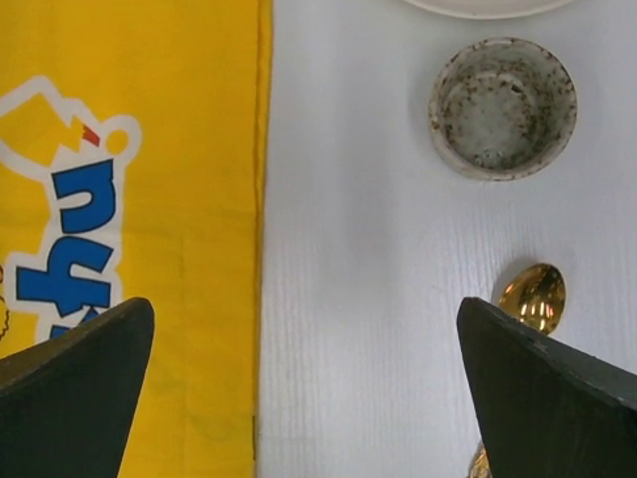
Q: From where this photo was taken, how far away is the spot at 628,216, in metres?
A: Estimated at 0.287m.
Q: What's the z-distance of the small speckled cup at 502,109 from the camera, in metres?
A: Approximately 0.286m.
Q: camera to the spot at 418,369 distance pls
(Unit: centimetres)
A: The spot at 418,369 sits about 30.2cm away.
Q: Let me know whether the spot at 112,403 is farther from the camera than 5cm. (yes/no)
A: yes
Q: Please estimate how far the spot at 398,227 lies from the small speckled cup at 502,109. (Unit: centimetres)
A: Estimated: 8.7cm.
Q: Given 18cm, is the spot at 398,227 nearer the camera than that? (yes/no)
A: no
